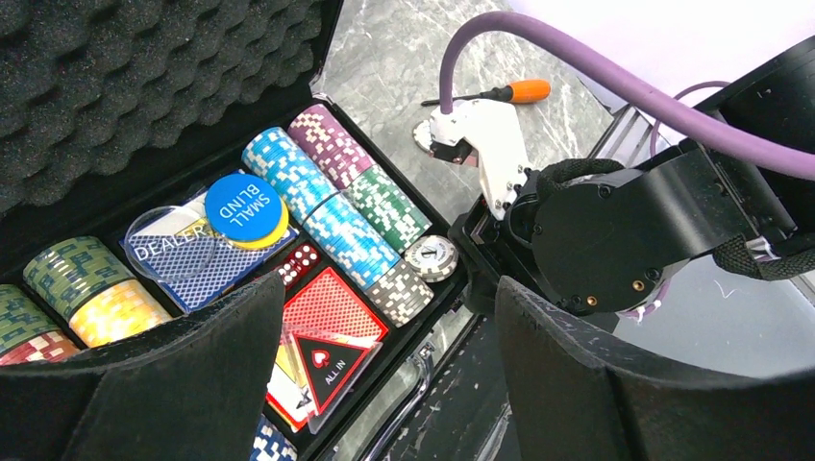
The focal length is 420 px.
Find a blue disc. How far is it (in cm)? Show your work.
Position in the image: (241, 204)
Endpoints: (205, 207), (281, 207)
Apparent size = 281 - 205 = 76 px
Actual size ~ 4.9 cm
Depth = focal length * actual size / apparent size = 420 * 4.9 / 76 = 27.1 cm
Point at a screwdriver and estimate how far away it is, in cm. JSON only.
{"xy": [525, 91], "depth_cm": 50.5}
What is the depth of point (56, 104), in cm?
19.2
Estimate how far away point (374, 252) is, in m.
0.303
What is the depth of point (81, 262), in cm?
22.7
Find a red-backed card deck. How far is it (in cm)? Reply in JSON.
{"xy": [334, 330], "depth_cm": 29.0}
